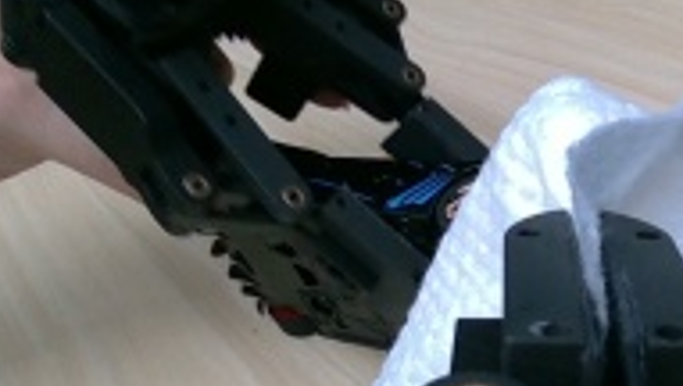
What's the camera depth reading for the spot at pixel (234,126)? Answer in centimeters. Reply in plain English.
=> Depth: 19.6 centimeters.
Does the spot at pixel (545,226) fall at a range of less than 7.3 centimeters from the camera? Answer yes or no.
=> No
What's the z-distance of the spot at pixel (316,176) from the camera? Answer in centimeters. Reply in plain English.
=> 22.8 centimeters or so.
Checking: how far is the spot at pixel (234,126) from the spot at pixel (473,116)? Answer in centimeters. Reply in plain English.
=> Around 16.2 centimeters, point to point.
